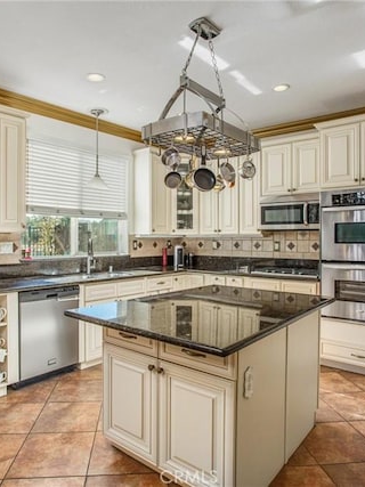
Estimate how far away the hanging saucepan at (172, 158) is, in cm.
206.4
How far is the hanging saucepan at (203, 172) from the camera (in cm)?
203.7
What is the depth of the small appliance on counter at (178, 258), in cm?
509.4
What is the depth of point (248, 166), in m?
2.227
